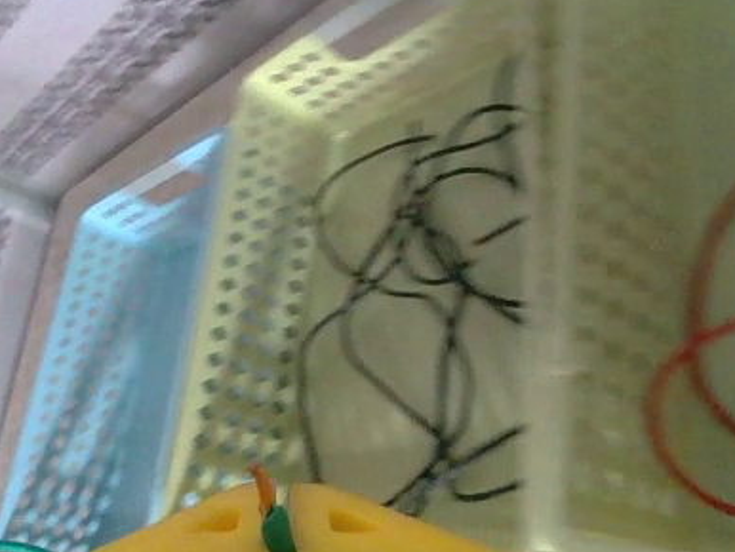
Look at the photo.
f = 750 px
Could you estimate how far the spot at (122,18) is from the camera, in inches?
25.8 in

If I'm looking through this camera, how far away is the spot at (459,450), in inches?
14.1 in

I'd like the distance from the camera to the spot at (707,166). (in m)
0.320 m

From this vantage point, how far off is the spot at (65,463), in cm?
54.0 cm

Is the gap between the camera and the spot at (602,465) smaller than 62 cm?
yes

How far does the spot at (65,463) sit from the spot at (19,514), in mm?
47 mm

